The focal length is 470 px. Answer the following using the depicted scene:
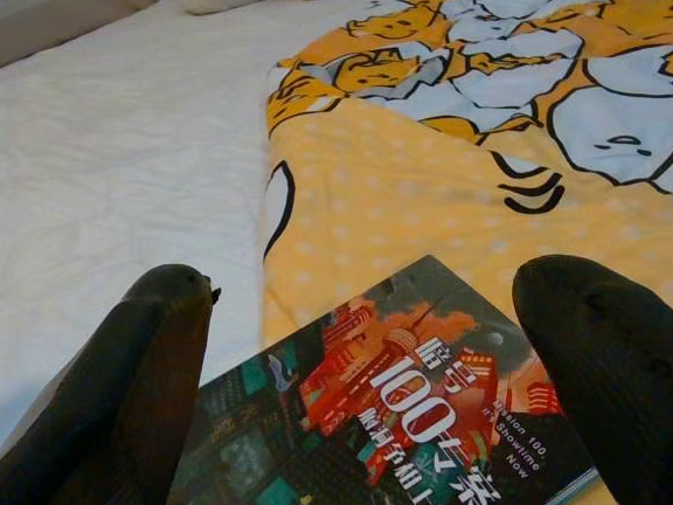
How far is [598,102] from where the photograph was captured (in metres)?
0.422

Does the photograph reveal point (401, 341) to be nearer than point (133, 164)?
Yes

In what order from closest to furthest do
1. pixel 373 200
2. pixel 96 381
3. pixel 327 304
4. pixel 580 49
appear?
1. pixel 96 381
2. pixel 327 304
3. pixel 373 200
4. pixel 580 49

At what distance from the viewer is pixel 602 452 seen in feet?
0.254

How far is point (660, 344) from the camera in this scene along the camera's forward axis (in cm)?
6.6

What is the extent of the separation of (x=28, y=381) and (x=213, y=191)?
21.8 cm

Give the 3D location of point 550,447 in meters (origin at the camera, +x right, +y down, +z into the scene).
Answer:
(0.085, 0.077, 0.187)

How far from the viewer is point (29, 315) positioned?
36.0 centimetres

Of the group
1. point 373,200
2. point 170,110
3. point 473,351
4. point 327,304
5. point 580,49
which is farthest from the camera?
point 170,110

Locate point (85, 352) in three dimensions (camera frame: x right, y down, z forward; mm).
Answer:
(-37, 15, 69)

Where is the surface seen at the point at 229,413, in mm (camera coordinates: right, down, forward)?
(-54, 81, 238)

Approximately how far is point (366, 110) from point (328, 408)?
292 millimetres

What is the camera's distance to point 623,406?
0.071 meters

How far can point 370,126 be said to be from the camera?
0.408m

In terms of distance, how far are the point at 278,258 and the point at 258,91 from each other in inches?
15.29

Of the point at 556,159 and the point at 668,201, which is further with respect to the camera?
the point at 556,159

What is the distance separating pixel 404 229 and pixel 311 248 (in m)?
0.063

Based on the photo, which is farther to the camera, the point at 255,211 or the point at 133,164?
the point at 133,164

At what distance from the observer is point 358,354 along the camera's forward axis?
0.794ft

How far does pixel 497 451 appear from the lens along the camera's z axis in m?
0.190

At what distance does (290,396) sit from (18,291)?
11.25 inches

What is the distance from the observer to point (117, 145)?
1.913ft

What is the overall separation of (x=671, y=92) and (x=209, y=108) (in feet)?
1.655
